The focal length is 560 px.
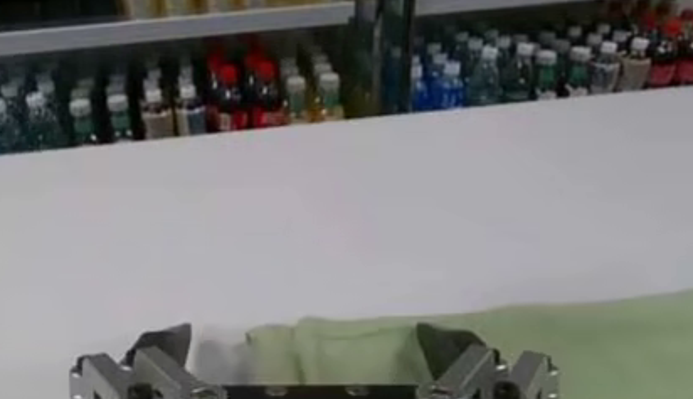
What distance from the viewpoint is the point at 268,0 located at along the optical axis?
1.04 metres

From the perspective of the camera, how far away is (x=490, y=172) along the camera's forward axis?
0.35 m

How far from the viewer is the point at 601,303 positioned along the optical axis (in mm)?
260

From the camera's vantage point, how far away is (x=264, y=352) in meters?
0.22

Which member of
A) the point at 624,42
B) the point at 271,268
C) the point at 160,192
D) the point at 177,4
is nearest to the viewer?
the point at 271,268

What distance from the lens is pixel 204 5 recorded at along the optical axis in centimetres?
101.7

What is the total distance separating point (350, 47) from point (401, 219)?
884 millimetres

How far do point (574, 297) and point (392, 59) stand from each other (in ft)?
2.80

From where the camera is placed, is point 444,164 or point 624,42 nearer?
point 444,164

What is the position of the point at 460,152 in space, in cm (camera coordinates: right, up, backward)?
(7.2, 3.0, -37.3)

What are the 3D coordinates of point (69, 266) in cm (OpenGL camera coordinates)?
(-13.9, -3.4, -26.3)

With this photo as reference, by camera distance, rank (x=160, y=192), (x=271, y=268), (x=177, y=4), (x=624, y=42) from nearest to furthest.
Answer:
1. (x=271, y=268)
2. (x=160, y=192)
3. (x=177, y=4)
4. (x=624, y=42)

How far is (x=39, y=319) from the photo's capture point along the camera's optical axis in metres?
0.23

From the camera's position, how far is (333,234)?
295 millimetres

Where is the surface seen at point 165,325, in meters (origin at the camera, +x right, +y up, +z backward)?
(-0.079, -0.055, -0.234)

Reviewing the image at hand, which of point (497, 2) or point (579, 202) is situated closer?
point (579, 202)

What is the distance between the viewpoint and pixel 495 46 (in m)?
1.28

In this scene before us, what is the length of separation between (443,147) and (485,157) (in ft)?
0.09

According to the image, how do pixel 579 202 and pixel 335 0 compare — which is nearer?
pixel 579 202

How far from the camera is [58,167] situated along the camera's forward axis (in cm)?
34.3

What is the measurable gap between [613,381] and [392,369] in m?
0.08

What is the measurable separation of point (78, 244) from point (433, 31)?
1217mm

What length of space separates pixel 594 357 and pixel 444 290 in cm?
6.4
